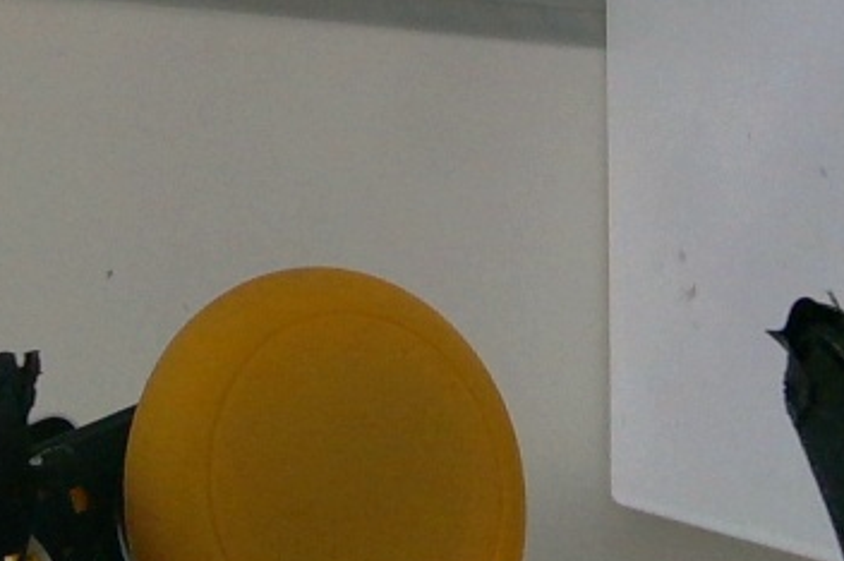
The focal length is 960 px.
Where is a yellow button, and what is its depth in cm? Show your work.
Position in the image: (324, 480)
Edges: (125, 487), (521, 487)
Size in pixels = 521 - 125 = 396 px
True size ~ 3.5 cm
Depth = focal length * true size / size in pixels = 960 * 3.5 / 396 = 8.5 cm
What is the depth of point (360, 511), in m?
0.081
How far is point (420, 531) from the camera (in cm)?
8.1
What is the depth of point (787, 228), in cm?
52.4
